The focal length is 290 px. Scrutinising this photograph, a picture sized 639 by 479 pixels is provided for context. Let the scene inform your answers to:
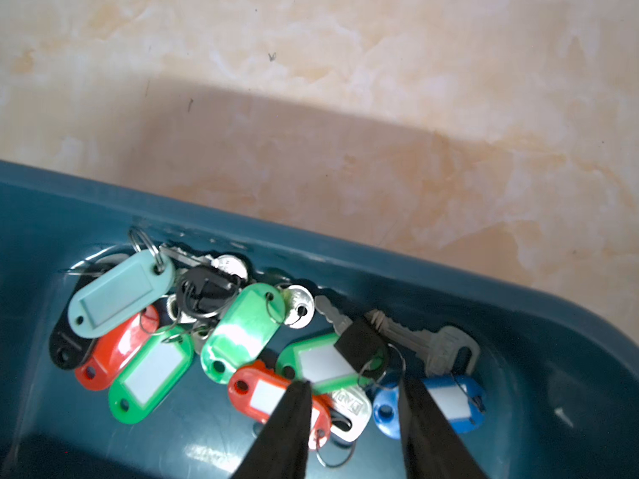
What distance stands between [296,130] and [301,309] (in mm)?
82

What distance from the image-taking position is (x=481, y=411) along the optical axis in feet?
0.37

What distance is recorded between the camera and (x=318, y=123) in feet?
0.47

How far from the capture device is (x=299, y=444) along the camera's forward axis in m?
0.09

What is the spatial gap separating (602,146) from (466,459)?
0.477 ft

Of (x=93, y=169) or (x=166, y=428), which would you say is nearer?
(x=166, y=428)

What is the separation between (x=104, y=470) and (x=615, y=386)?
0.663 ft

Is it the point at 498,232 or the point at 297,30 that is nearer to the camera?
the point at 498,232

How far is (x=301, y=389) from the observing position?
0.09 metres

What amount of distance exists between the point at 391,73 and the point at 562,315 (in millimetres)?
124

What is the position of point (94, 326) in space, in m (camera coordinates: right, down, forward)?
(-0.100, 0.037, 0.142)

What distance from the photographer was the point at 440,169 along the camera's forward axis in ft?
0.43

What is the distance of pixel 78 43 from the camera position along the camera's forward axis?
6.65 inches

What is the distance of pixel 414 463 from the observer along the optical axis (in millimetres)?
78

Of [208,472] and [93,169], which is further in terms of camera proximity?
[93,169]

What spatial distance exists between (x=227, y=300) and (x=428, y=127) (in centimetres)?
12.1

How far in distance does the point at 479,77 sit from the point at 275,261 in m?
0.13

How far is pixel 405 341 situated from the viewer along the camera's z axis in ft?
0.41

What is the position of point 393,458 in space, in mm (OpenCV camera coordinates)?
(34, 91, 122)

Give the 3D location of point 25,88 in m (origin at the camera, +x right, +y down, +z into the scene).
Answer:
(-0.155, -0.075, 0.172)

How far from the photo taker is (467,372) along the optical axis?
118 mm
